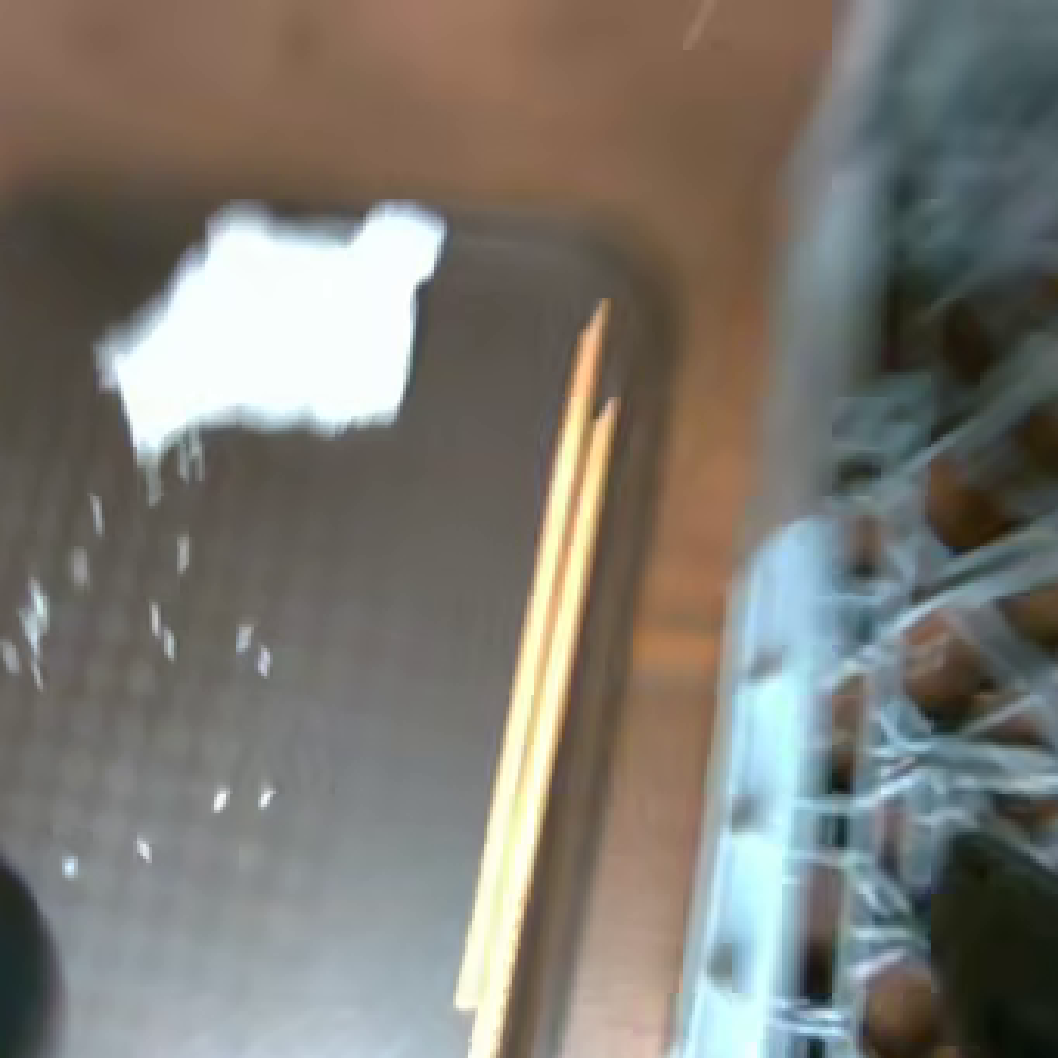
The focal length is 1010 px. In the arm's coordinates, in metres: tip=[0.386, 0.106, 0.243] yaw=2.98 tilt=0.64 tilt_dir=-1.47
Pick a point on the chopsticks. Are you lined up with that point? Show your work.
Chopsticks: at (544, 715)
Spot straight below the gripper: (567, 798)
Error right in the image ≈ -0.007 m
Error up in the image ≈ 0.027 m
Image right, in the arm's axes = (cos(yaw), sin(yaw)) = (cos(2.98), sin(2.98)) = (-0.987, 0.161)
Image up, in the arm's axes = (-sin(yaw), cos(yaw)) = (-0.161, -0.987)
Move = error right × image right + error up × image up = -0.007 × (-0.987, 0.161) + 0.027 × (-0.161, -0.987) = (0.003, -0.028) m
Target = tip + move = (0.386, 0.106) + (0.003, -0.028) = (0.389, 0.078) m
Length of the move = √(0.003² + (-0.028)²) = 0.028 m
Lined up (within 0.02 m)? 0.028 ≥ 0.02, so no
